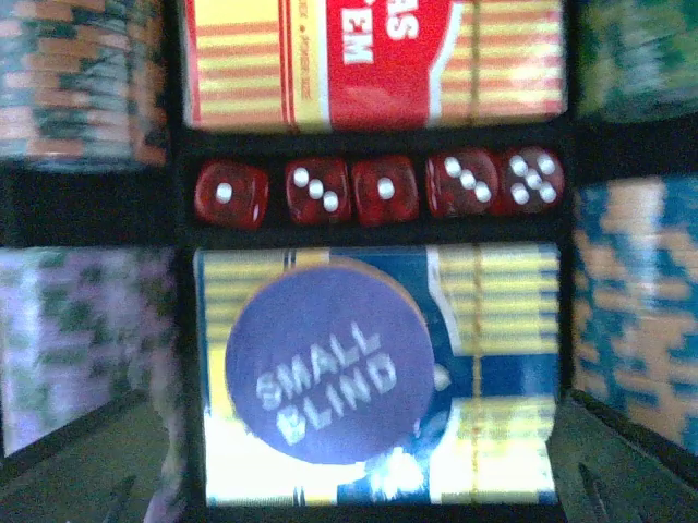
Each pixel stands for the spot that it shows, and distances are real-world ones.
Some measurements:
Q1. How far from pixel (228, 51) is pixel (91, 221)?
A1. 5.5 centimetres.

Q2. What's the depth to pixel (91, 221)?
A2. 10.9 centimetres.

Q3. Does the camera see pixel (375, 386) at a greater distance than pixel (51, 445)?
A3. Yes.

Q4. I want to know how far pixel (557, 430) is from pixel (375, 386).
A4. 3.9 centimetres.

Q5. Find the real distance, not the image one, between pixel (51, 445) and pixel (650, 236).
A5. 11.7 centimetres.

